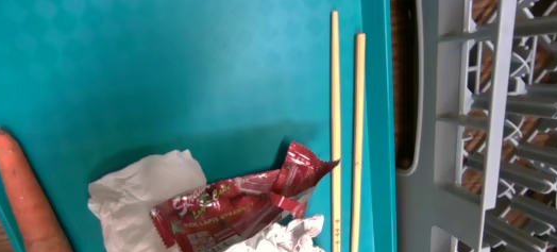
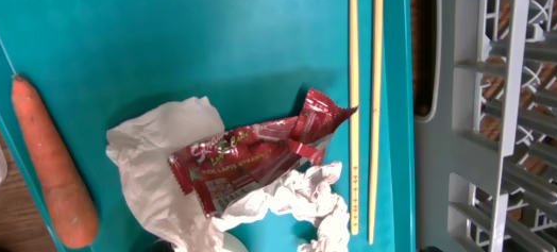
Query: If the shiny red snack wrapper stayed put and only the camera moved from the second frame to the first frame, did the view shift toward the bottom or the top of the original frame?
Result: the top
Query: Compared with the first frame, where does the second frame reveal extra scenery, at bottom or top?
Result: bottom
